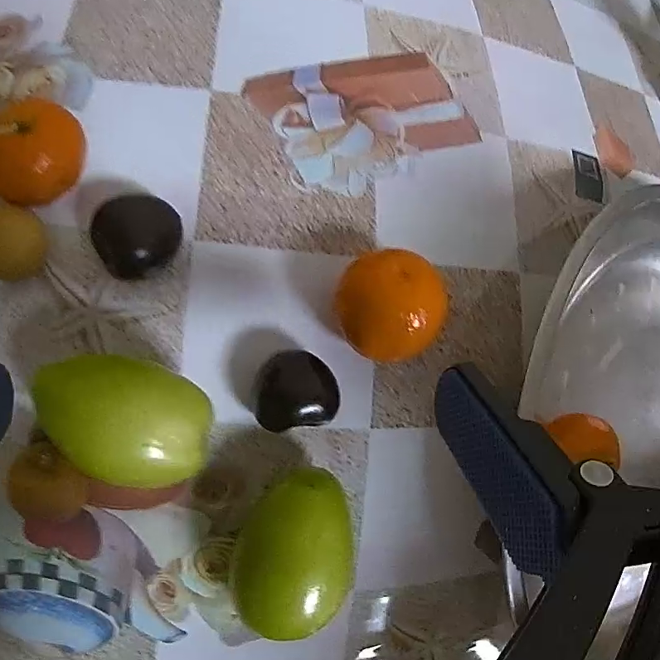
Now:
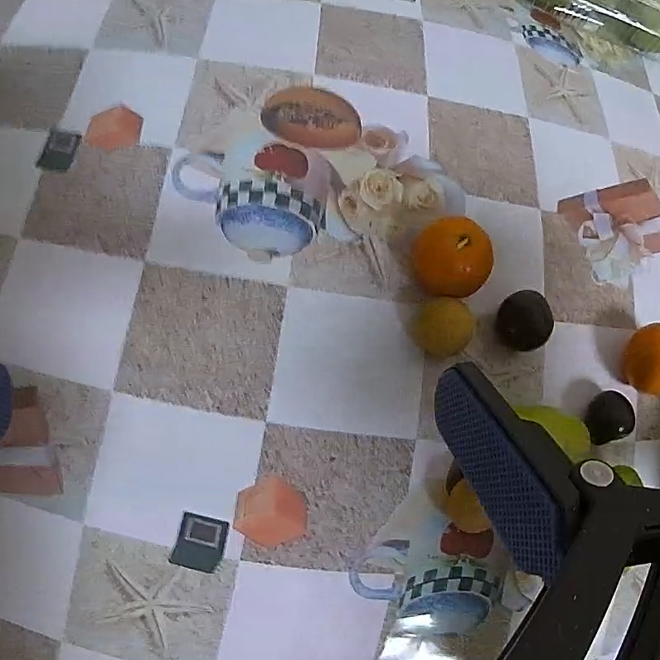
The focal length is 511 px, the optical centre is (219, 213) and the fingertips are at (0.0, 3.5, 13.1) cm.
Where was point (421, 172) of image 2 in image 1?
[43, 58]
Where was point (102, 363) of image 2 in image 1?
out of view
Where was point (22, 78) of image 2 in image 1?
out of view
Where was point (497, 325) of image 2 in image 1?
[95, 244]
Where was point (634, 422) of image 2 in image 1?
[344, 399]
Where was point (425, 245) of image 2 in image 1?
out of view
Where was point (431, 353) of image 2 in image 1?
out of view
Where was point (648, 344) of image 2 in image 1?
[366, 281]
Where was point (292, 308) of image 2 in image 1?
out of view
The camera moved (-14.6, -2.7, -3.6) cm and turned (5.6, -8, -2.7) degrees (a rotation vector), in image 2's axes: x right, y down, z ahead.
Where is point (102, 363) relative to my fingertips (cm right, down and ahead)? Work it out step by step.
In image 1: out of view, so can't triangulate
Depth ≈ 21.4 cm
Right of the camera ≈ -5.2 cm
Down from the camera ≈ 6.6 cm
Offset = (right, down, depth) - fingertips = (-5.2, 6.6, 21.4) - (0.0, 3.5, 13.1) = (-5.2, 3.1, 8.3) cm
If I closed now, would that point be between the fingertips? no
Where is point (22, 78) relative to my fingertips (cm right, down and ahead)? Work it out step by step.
In image 1: out of view, so can't triangulate
Depth ≈ 28.5 cm
Right of the camera ≈ -11.9 cm
Down from the camera ≈ -8.2 cm
Offset = (right, down, depth) - fingertips = (-11.9, -8.2, 28.5) - (0.0, 3.5, 13.1) = (-11.9, -11.7, 15.4) cm
If I closed now, would that point be between the fingertips? no
